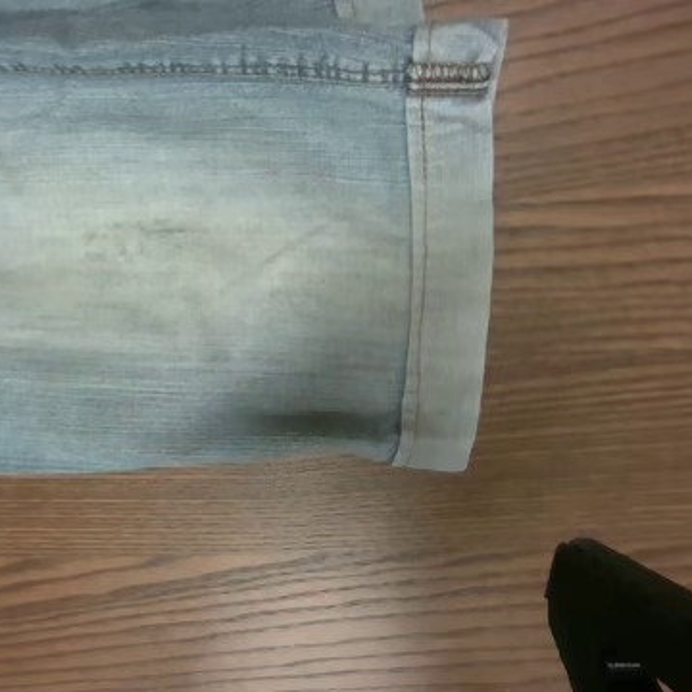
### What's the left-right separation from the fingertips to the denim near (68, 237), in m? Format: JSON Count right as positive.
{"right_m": -0.089}

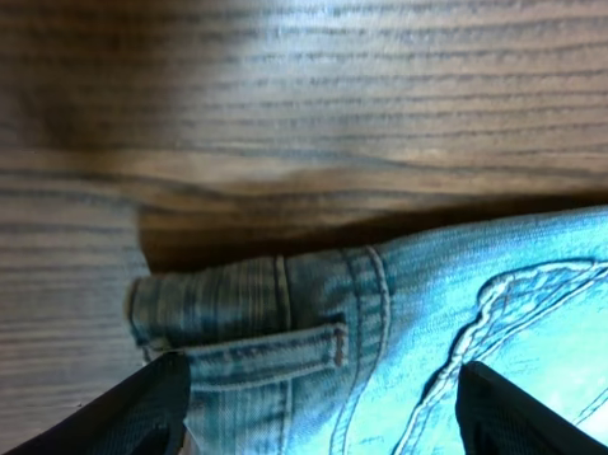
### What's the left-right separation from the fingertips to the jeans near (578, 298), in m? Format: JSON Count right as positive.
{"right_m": 0.096}

